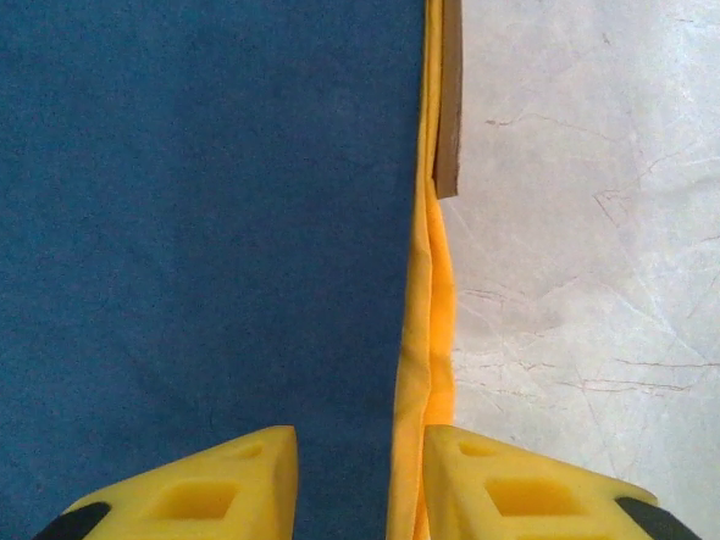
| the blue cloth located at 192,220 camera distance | 8.5 cm |
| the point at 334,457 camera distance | 9.4 cm |
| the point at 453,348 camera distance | 13.2 cm |
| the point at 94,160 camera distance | 8.4 cm |
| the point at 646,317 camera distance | 13.3 cm |
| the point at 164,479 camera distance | 6.9 cm |
